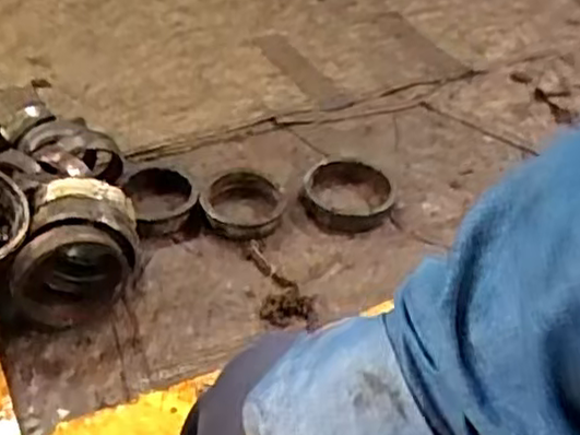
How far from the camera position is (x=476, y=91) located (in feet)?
4.19

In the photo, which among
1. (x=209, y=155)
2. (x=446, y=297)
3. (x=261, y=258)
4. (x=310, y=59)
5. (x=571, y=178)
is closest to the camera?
(x=571, y=178)

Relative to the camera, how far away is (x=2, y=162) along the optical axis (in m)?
1.02

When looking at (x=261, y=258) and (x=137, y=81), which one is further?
(x=137, y=81)

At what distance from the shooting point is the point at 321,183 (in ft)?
3.75

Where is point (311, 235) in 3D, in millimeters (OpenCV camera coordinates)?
(32, 26, 1091)

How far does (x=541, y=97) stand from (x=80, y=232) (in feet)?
2.65

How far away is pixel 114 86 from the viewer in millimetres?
1253

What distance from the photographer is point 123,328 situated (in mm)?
977

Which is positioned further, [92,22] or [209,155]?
[92,22]

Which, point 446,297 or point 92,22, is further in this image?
point 92,22

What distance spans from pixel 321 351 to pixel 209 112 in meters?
0.92

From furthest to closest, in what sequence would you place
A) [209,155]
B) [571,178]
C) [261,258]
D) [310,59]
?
[310,59] > [209,155] > [261,258] > [571,178]

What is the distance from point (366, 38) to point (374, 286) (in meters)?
0.50

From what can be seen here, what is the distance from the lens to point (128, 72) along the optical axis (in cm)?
126.7

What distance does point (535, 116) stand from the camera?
49.44 inches

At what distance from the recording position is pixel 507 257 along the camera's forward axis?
31.1 cm

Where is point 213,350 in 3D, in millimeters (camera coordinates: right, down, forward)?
(-100, 174, 972)

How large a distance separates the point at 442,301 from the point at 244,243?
76.4 cm

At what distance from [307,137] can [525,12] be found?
525 millimetres

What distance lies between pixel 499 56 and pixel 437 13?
0.14 meters

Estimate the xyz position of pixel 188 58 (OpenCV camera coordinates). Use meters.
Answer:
(-0.176, -0.276, 1.285)

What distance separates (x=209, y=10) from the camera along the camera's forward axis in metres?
1.33
